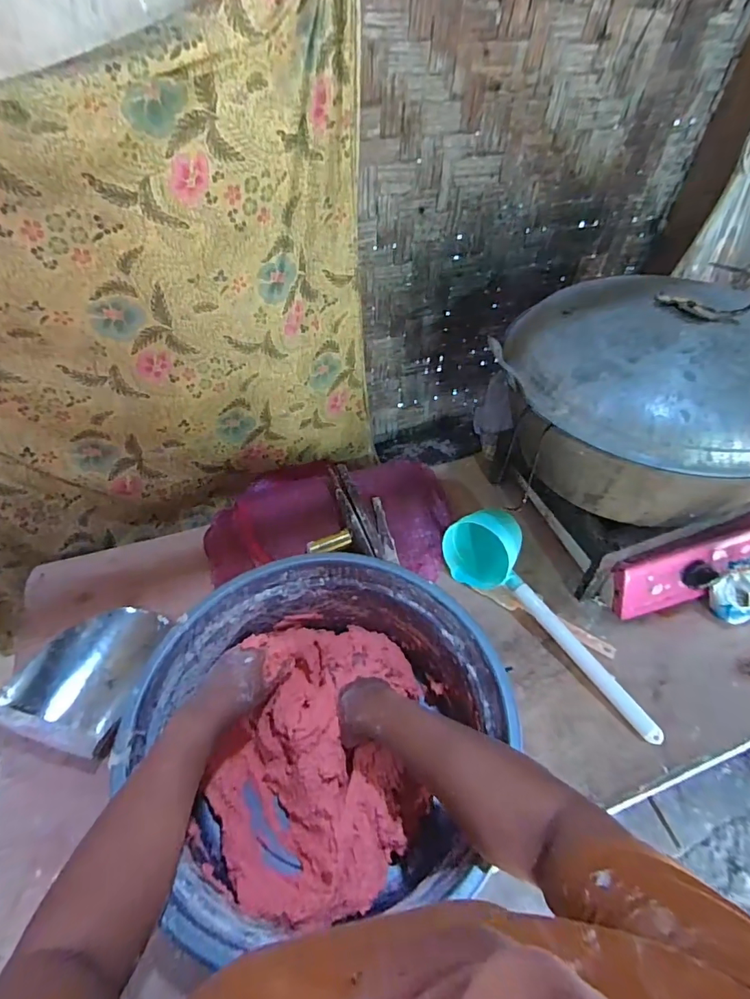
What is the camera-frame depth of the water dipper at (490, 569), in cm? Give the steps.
Opposite edges: (485, 509), (649, 743)
Physical size across the view ≈ 43.0 cm
Size in pixels = √((649 − 485)² + (743 − 509)²) = 286 px
Focal length ≈ 470 px
Depth = focal length × physical size ÷ size in pixels = 470 × 43.0 ÷ 286 = 70.7 cm
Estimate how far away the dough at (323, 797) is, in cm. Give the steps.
Opposite edges: (304, 626), (304, 928)
Physical size across the view ≈ 37.9 cm
Size in pixels = 928 − 626 = 302 px
Depth = focal length × physical size ÷ size in pixels = 470 × 37.9 ÷ 302 = 59.0 cm
